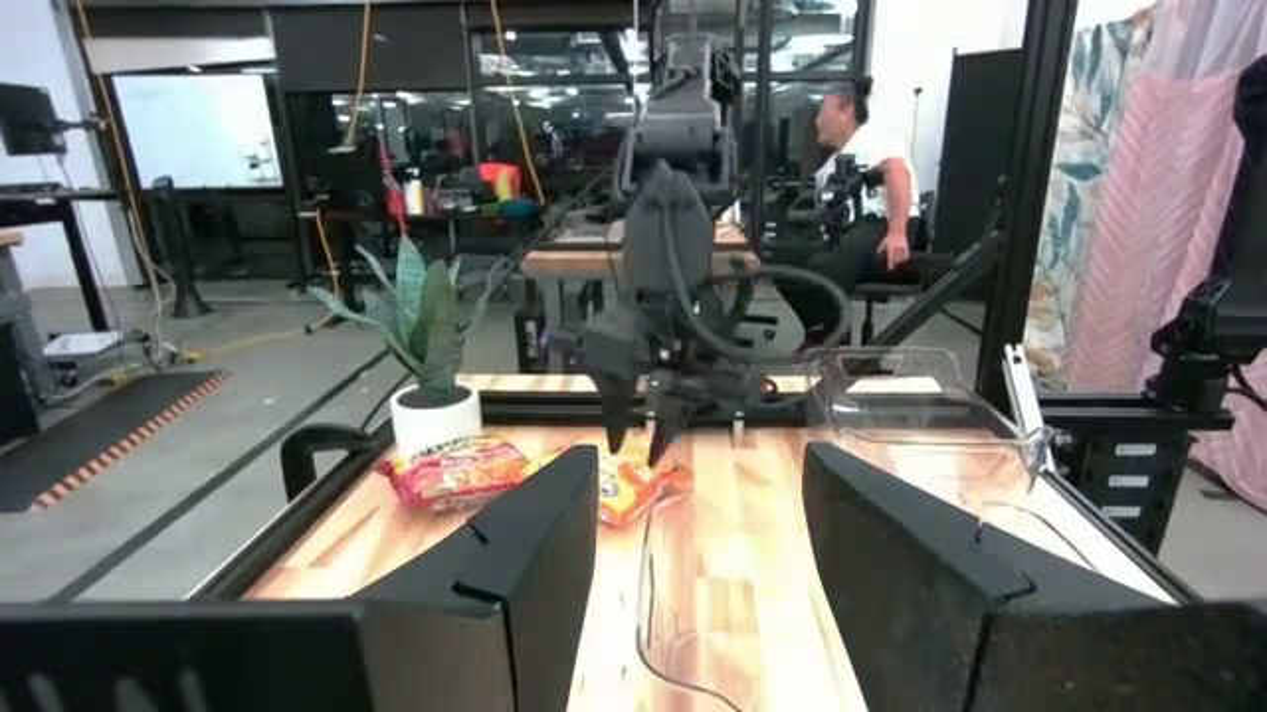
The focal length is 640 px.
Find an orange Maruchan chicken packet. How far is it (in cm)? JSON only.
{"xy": [456, 475], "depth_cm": 64.6}
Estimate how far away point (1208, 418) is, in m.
0.802
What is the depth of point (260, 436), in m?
2.958
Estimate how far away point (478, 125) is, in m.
4.487
